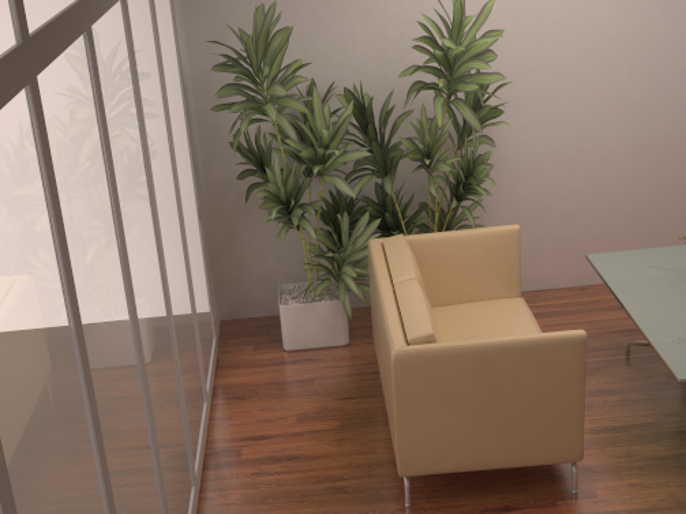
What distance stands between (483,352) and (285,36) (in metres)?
2.64

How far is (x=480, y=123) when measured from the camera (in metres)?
7.69

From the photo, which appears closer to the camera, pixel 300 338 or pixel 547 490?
pixel 547 490

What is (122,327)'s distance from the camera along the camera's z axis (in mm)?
4200

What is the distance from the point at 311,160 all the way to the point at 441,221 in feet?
2.98

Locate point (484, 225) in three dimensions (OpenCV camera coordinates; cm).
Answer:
(93, -19, 829)

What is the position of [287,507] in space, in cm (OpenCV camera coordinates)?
(-26, 121, 577)

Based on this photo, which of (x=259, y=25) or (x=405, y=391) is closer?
(x=405, y=391)

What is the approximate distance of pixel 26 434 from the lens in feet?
8.87

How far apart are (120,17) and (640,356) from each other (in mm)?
3745

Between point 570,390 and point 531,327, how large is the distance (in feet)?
3.61

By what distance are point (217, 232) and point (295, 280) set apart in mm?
622

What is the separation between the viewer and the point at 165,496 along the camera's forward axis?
15.6ft

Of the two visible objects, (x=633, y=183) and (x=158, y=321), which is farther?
(x=633, y=183)

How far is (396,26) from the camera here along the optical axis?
7.89m

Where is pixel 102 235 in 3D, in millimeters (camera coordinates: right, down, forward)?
(-797, -76, 4026)

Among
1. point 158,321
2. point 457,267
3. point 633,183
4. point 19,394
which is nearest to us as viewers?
point 19,394

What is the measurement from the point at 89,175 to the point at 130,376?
771 millimetres

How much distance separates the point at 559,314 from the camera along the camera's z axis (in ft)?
26.1

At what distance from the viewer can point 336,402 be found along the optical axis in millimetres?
6915

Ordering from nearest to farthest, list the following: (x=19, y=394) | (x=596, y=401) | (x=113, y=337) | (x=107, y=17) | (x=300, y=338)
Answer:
(x=19, y=394) < (x=113, y=337) < (x=107, y=17) < (x=596, y=401) < (x=300, y=338)

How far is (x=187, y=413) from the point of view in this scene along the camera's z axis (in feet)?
19.2

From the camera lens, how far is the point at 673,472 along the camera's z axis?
584cm
